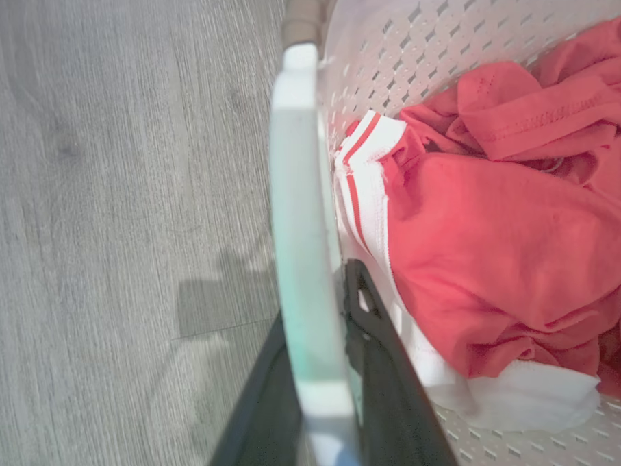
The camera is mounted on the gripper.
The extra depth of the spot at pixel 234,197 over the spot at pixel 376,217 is 122 mm.
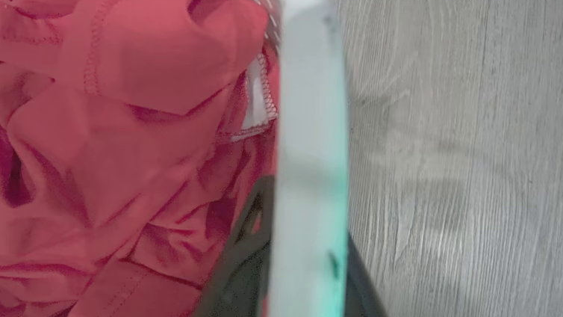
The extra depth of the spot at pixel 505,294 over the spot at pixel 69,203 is 174 mm.
